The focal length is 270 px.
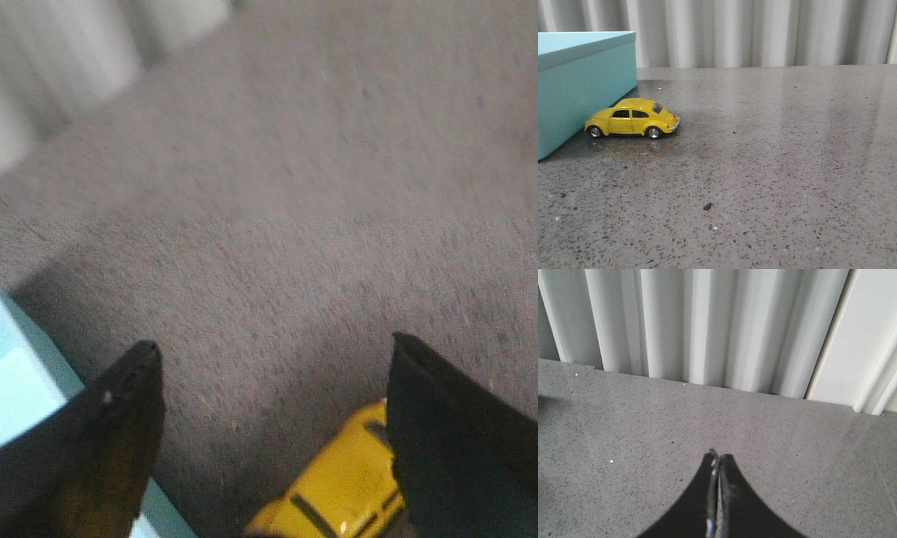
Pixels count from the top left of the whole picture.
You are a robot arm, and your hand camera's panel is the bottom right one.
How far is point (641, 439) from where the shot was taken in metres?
0.56

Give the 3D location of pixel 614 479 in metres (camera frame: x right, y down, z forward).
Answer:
(-0.182, 0.142, 0.480)

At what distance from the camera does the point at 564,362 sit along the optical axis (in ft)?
2.44

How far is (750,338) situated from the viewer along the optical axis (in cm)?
65.5

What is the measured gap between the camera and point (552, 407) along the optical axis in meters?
0.60

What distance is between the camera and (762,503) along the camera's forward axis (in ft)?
0.25

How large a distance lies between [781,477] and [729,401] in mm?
234

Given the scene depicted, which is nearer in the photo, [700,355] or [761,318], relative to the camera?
[761,318]

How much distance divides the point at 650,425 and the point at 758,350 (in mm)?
307

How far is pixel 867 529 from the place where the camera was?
1.464 ft

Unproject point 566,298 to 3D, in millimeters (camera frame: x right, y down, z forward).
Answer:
(-360, -233, 651)

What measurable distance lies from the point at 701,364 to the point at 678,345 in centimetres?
7.7

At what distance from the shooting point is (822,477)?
521 millimetres

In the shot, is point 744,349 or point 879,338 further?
point 744,349

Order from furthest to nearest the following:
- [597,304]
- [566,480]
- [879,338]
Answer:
[597,304] → [879,338] → [566,480]

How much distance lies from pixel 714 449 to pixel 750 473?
0.283ft

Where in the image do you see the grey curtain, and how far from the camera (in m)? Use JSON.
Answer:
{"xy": [707, 325], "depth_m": 0.638}

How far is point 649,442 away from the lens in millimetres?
554
